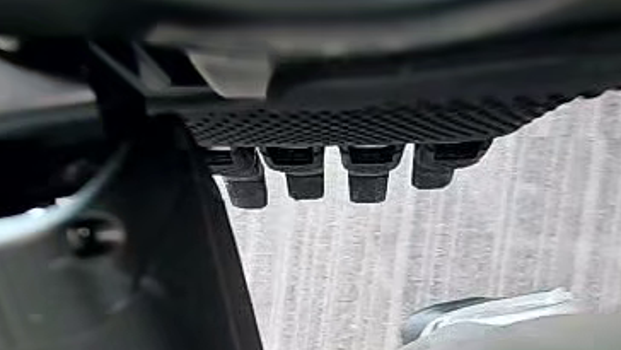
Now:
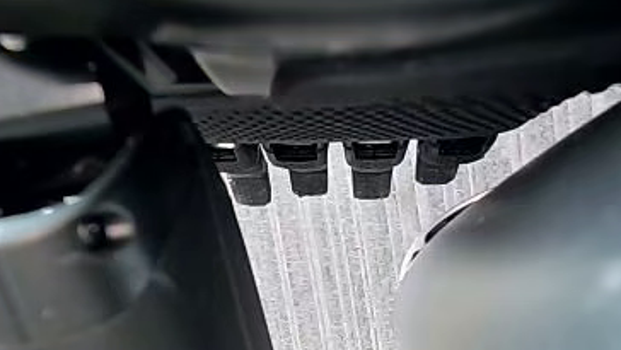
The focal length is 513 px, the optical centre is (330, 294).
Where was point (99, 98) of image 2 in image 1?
on the gripper
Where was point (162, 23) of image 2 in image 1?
on the gripper
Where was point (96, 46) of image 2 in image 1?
on the gripper
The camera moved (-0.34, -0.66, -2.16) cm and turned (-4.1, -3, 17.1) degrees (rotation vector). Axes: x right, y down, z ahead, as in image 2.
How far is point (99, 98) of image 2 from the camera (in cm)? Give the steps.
Match in image 1: it moves with the camera, so can't triangulate
Depth by eye ≈ 5.2 cm
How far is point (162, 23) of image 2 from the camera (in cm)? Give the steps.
Match in image 1: it moves with the camera, so can't triangulate
Depth by eye ≈ 4.9 cm
